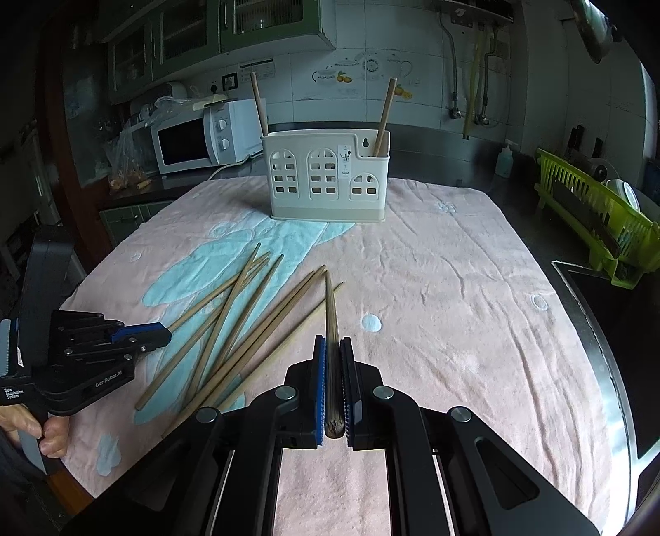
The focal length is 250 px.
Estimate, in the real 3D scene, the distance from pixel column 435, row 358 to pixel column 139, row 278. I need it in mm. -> About 402 millimetres, straight-line.
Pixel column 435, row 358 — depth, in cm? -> Maybe 20.4 centimetres.
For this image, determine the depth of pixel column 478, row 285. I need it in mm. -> I'd estimate 275 millimetres.
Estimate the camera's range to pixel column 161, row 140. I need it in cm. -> Estimated at 78.0 centimetres.
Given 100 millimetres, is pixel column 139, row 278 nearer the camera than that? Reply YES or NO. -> NO
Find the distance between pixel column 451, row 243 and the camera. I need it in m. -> Estimated at 0.349 metres.
